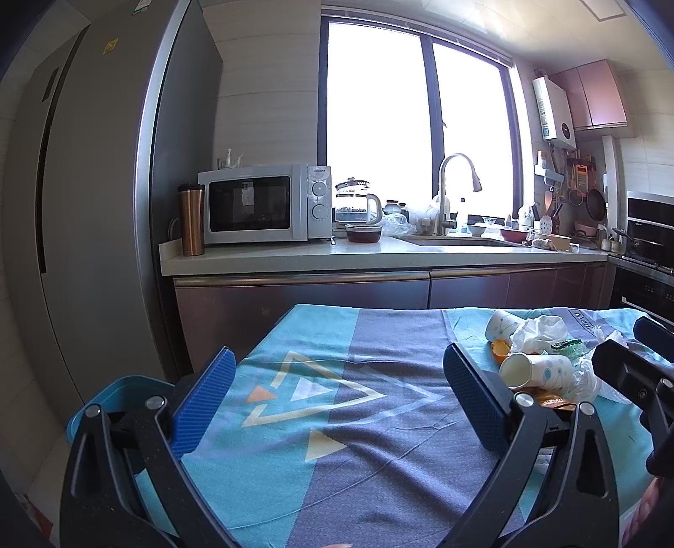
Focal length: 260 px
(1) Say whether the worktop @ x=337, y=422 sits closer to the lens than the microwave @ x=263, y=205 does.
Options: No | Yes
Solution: Yes
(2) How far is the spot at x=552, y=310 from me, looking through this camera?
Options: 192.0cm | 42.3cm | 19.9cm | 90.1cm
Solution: 42.3cm
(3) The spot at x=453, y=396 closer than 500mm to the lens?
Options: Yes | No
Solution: Yes
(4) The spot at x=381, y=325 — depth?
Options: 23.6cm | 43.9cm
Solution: 43.9cm
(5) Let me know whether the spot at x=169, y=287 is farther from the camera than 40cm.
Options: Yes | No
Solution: Yes
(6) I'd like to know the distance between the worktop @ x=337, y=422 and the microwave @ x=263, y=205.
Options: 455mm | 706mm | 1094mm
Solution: 706mm
